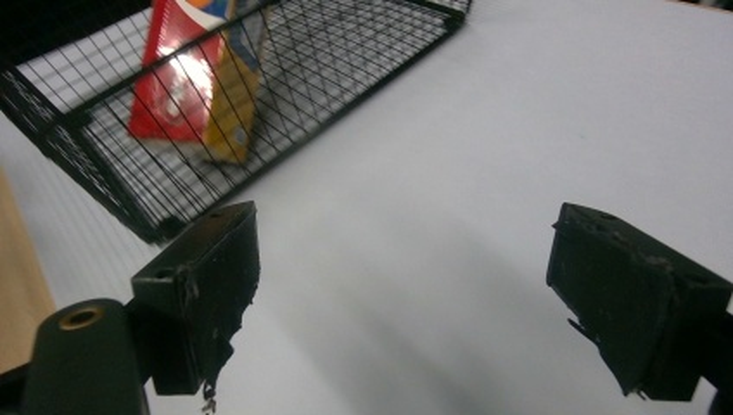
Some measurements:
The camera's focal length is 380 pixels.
Question: What's the distance to the spot at pixel (191, 106) from the camera position in inches?
Answer: 9.1

Question: The spot at pixel (611, 230) — depth in inches?
Answer: 3.1

Question: Find any box and give the pixel. Not visible? Then just say "None".
Answer: (185, 78)

